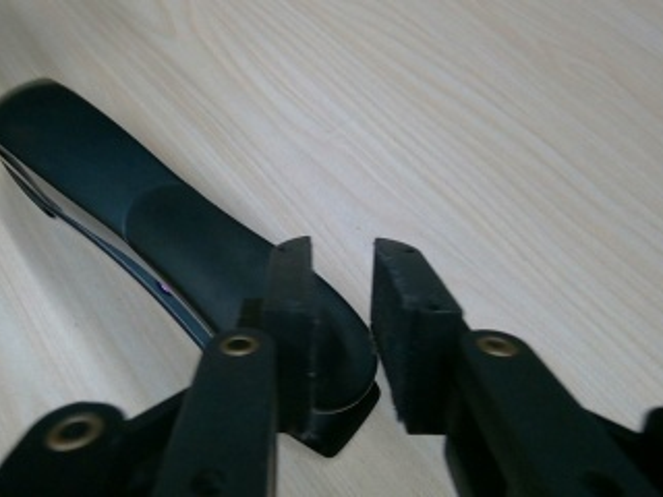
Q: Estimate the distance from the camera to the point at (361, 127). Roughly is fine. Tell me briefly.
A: About 274 mm from the camera.
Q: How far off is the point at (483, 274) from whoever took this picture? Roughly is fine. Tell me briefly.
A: Roughly 240 mm.
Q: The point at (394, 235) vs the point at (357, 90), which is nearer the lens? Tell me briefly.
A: The point at (394, 235) is closer to the camera.
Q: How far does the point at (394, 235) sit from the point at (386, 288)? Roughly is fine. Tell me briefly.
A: Around 158 mm.
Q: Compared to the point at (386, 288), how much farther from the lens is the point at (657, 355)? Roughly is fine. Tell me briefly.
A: The gap is 137 mm.
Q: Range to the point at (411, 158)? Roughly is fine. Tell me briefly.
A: Roughly 267 mm from the viewpoint.
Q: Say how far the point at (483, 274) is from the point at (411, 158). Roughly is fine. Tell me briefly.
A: I'd say 79 mm.
